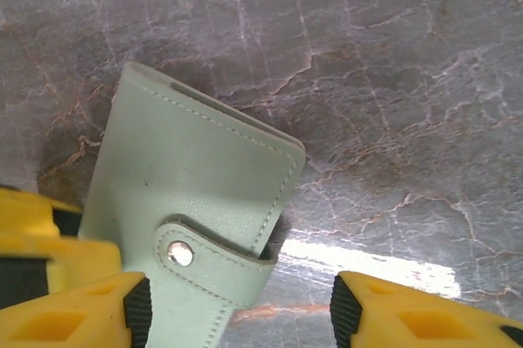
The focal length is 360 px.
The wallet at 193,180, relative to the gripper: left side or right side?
left
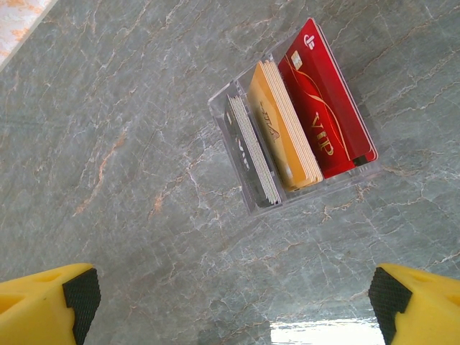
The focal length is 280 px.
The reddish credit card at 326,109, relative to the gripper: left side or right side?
right
